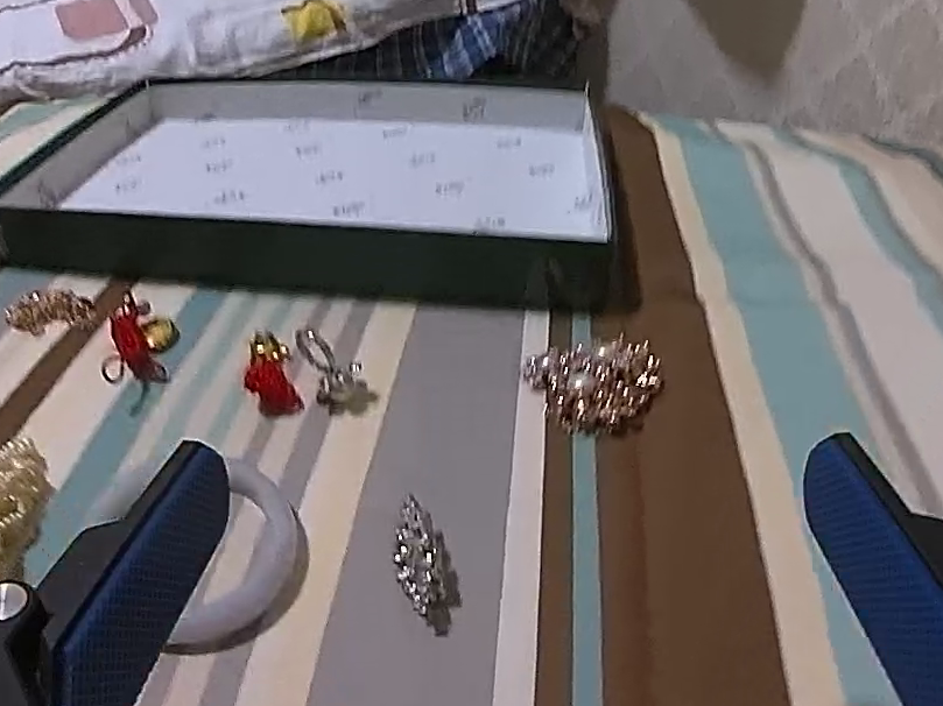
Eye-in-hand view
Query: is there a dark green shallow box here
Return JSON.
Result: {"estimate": true}
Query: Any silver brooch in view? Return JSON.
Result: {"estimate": true}
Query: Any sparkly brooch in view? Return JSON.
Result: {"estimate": true}
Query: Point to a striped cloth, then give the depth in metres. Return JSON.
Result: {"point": [882, 329], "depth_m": 0.294}
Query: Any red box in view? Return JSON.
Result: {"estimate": false}
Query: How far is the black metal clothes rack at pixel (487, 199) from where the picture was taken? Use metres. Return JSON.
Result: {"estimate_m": null}
